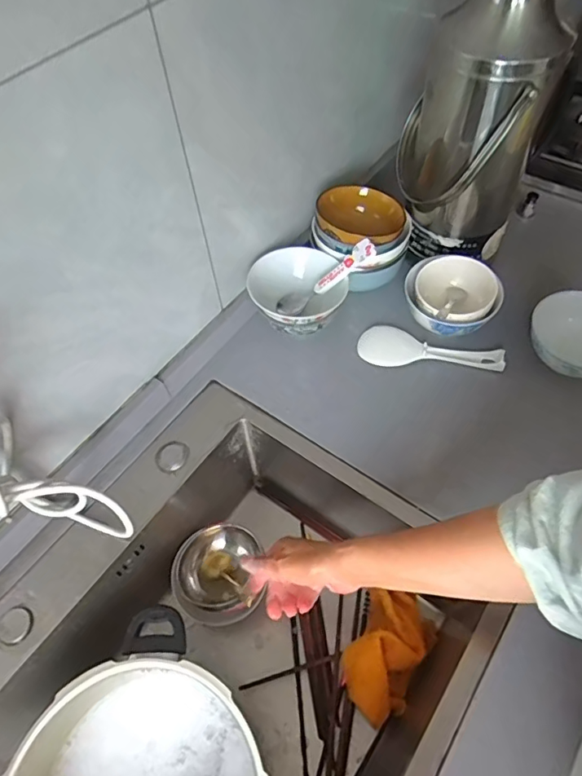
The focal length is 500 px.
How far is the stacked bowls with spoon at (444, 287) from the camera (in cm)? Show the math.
Edges: (404, 293), (503, 293)
Actual size parallel to the image plane: about 13.8 cm
Apparent size = 503 - 404 = 99 px
Depth = focal length * actual size / apparent size = 500 * 13.8 / 99 = 69.7 cm
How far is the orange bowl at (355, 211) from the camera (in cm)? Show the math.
Edges: (315, 215), (406, 215)
Actual size parallel to the image plane: about 13.1 cm
Apparent size = 406 - 315 = 91 px
Depth = focal length * actual size / apparent size = 500 * 13.1 / 91 = 72.0 cm
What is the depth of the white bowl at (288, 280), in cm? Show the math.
Edges: (246, 289), (348, 289)
Actual size parallel to the image plane: about 14.1 cm
Apparent size = 348 - 246 = 102 px
Depth = focal length * actual size / apparent size = 500 * 14.1 / 102 = 69.1 cm
